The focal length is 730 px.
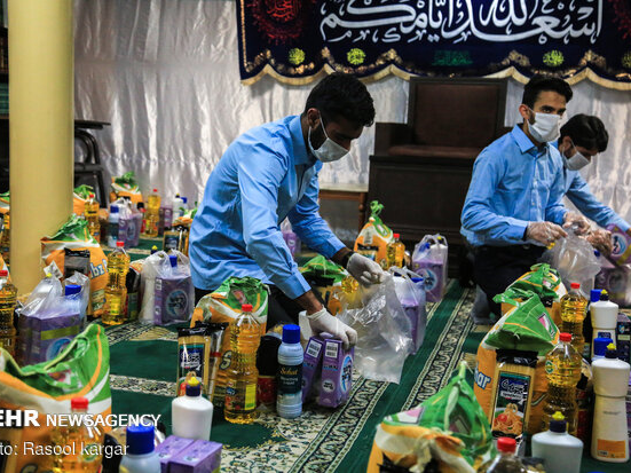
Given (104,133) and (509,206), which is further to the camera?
(104,133)

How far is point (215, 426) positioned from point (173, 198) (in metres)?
5.16

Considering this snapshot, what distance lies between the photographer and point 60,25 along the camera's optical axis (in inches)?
136

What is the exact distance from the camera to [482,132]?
6028mm

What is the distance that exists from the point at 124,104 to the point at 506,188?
16.1 ft

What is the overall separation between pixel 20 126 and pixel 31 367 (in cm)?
223

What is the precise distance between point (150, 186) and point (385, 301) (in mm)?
4775

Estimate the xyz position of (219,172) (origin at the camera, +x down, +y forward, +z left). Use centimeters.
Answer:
(-24, 275, 36)

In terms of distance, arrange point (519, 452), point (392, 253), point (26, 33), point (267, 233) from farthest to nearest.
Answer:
point (392, 253), point (26, 33), point (267, 233), point (519, 452)

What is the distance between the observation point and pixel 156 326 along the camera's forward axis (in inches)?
140

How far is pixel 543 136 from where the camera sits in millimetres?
3475

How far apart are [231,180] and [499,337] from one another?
1.12 metres

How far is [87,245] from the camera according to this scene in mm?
3499

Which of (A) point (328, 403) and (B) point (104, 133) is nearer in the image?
(A) point (328, 403)

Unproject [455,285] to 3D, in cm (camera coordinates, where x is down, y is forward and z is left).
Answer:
(33, 493, -94)

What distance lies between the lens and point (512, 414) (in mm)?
2101

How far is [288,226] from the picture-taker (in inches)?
259

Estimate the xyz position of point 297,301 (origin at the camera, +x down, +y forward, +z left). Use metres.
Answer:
(0.23, 2.58, 0.06)

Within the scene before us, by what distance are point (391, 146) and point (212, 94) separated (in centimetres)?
225

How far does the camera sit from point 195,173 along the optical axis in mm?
7216

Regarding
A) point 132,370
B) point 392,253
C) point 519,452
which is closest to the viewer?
point 519,452

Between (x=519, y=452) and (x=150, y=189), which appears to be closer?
(x=519, y=452)

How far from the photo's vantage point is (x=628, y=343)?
2612 millimetres
